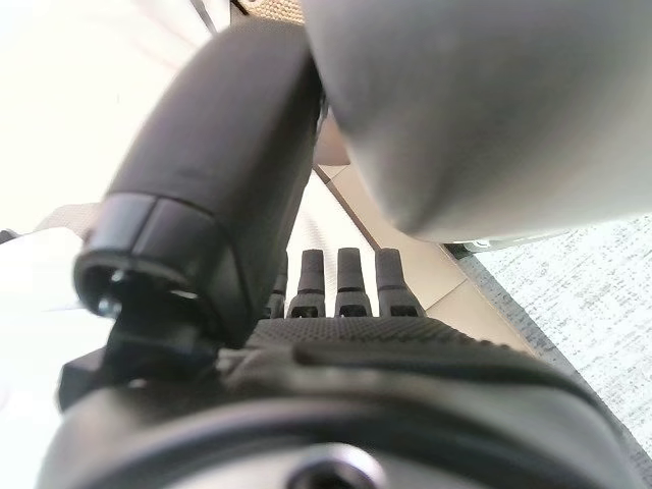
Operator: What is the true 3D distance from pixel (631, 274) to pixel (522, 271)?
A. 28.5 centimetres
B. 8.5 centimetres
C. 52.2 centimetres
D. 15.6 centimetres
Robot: D
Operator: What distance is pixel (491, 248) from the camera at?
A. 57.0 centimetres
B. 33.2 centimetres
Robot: A
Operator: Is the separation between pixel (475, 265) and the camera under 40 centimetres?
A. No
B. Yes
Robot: A
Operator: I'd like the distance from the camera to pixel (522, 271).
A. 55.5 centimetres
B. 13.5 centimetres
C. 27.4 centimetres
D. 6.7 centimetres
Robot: A
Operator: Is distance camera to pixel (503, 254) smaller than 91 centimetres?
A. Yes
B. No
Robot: A
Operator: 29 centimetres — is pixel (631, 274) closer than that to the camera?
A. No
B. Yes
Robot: A
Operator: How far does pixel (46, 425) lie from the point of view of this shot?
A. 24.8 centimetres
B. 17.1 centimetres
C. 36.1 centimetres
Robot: A
